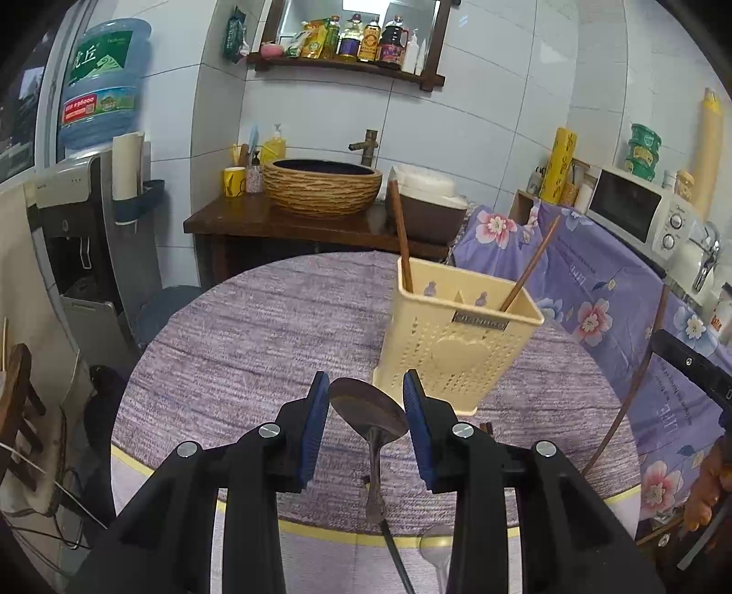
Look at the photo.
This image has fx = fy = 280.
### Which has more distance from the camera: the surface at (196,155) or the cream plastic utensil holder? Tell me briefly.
The surface at (196,155), by depth.

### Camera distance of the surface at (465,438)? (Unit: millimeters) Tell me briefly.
It's about 71 millimetres away.

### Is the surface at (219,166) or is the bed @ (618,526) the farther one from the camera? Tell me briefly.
There isn't a bed in this view.

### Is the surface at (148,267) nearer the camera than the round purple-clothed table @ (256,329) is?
No

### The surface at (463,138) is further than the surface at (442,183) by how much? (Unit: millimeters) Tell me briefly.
Just about 330 millimetres.

